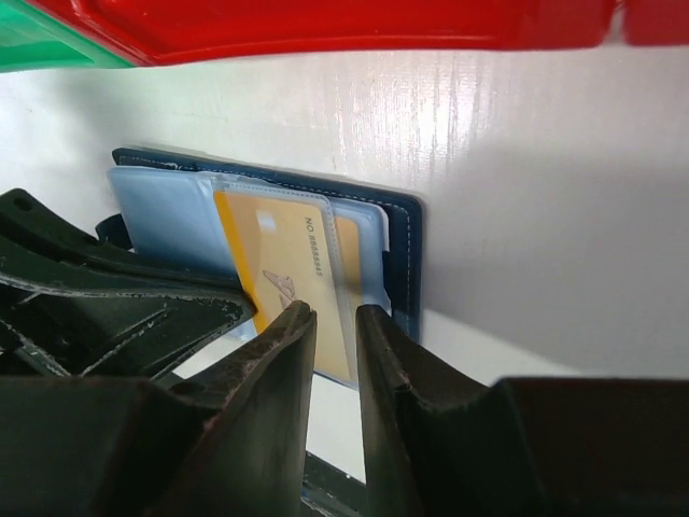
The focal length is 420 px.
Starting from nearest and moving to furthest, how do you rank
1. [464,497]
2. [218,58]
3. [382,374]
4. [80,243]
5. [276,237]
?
[464,497] → [382,374] → [218,58] → [276,237] → [80,243]

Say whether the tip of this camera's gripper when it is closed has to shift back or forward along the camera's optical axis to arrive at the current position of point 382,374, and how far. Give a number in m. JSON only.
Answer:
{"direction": "back", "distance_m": 0.068}

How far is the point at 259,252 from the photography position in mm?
177

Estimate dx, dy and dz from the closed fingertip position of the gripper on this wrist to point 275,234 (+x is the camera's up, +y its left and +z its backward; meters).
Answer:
(0.027, 0.024, -0.017)

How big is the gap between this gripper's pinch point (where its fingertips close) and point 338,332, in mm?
30

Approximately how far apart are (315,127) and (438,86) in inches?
1.76

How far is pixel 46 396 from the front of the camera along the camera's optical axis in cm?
3.2

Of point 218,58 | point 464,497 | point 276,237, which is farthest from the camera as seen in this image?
point 276,237

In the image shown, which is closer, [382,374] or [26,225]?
[382,374]

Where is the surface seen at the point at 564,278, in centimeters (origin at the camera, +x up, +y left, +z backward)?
(-0.7, -6.3, -11.9)

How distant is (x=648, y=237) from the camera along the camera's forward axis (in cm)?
10.2

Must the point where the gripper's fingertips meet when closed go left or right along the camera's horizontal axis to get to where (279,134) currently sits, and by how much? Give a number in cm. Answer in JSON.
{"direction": "left", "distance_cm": 2.0}

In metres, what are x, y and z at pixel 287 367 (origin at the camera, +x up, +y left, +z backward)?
(-0.024, 0.011, -0.090)

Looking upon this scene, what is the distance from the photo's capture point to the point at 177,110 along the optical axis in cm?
17.4

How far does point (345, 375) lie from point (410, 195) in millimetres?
95

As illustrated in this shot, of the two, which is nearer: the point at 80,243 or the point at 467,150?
the point at 467,150

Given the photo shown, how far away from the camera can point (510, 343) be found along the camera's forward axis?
0.141m

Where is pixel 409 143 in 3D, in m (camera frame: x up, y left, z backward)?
(0.033, -0.020, -0.124)

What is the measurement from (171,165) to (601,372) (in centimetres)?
18.4

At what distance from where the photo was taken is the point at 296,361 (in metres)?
0.099

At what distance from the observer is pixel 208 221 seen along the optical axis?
187 mm

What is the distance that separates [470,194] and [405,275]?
38mm

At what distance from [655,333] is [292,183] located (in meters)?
0.122

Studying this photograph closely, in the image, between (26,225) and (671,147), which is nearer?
(671,147)

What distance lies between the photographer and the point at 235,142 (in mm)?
165

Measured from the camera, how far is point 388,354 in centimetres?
9.1

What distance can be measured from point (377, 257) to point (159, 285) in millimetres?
102
